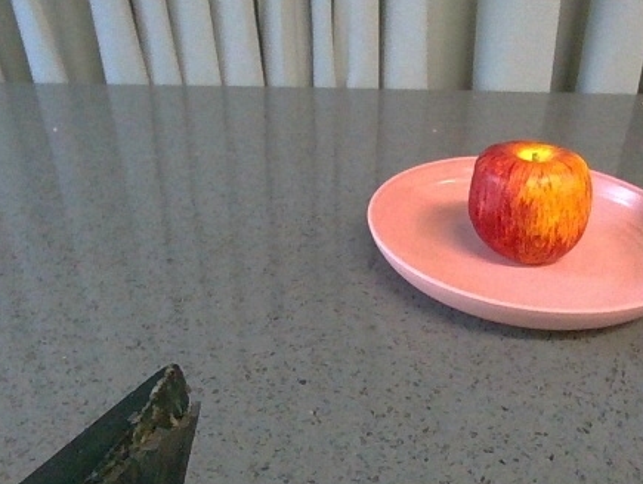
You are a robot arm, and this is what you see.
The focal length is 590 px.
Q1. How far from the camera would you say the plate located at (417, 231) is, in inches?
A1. approx. 14.8in

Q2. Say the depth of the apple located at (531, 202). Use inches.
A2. approx. 12.2in

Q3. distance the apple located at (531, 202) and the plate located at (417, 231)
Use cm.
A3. approx. 8.5cm

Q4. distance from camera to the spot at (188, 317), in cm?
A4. approx. 31.7cm

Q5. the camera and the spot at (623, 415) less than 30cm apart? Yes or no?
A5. yes

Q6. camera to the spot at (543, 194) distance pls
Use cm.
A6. approx. 30.8cm

